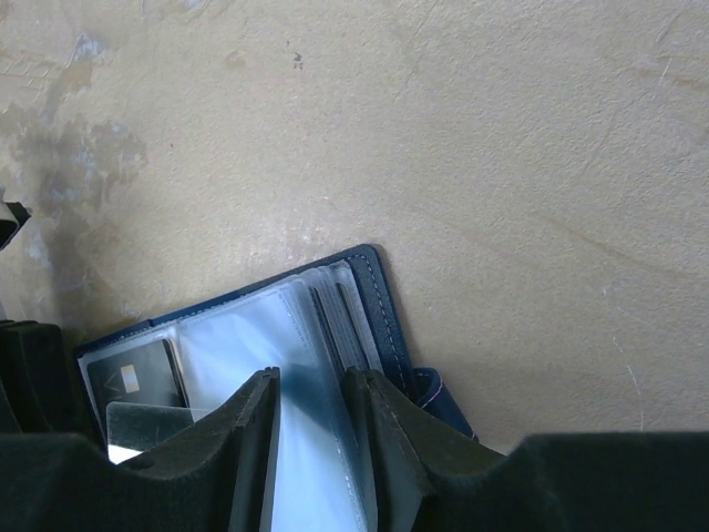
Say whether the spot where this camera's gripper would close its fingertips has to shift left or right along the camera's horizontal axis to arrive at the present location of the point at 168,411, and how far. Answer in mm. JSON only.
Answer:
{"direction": "left", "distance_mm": 59}

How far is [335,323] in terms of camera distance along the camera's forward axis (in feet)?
0.506

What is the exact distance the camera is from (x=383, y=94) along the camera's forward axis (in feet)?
0.508

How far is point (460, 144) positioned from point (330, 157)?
43 millimetres

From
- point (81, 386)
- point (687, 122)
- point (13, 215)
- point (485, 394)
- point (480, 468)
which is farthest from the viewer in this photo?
point (81, 386)

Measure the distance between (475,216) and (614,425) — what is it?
0.225 ft

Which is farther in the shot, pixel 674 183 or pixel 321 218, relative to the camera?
pixel 321 218

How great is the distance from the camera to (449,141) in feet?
0.484

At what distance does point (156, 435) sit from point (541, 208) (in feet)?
0.493

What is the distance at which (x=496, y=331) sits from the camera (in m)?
0.145

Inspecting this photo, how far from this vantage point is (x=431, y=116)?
149mm

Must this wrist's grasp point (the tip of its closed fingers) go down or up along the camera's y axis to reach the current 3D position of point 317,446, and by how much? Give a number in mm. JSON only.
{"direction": "down", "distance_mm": 21}

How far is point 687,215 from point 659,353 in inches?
1.40

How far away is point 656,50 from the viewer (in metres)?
0.126

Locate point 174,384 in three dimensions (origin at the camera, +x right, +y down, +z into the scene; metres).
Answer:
(-0.069, 0.045, 0.180)

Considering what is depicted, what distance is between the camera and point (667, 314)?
127 millimetres

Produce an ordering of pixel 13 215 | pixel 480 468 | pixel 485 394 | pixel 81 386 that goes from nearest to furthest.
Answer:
pixel 480 468
pixel 485 394
pixel 13 215
pixel 81 386

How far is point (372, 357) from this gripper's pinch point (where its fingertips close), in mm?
21

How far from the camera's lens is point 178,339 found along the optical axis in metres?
0.178

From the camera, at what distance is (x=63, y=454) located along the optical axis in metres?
0.037

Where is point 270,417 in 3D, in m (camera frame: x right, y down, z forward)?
(-0.024, 0.043, 0.136)

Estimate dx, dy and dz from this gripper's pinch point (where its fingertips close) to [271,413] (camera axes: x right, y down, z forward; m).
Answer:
(-0.013, 0.006, -0.007)

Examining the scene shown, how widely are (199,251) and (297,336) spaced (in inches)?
2.44

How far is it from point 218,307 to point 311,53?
3.76 inches

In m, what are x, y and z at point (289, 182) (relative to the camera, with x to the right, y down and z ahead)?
(-0.023, -0.030, 0.171)

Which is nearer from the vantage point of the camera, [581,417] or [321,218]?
[581,417]
